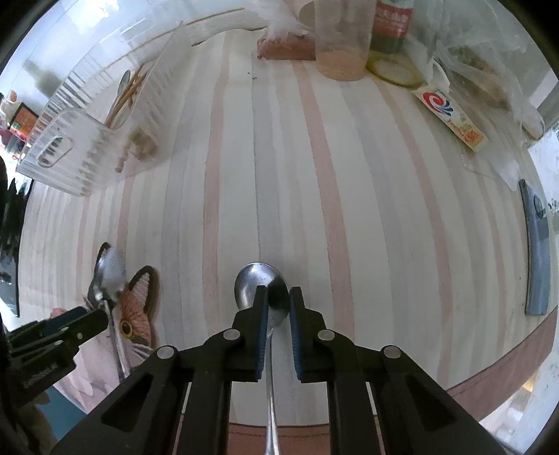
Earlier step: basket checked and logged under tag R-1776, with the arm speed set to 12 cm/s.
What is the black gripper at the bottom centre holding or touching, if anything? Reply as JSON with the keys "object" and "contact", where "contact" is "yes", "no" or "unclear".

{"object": "metal spoon", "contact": "unclear"}

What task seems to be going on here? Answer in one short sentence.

The gripper seems to be picking up or putting down a spoon on the striped surface.

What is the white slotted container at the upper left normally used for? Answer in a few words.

Holding small items, such as utensils

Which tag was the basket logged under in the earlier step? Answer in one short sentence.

The basket was logged under tag R-1776.

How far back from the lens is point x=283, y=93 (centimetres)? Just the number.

17.0

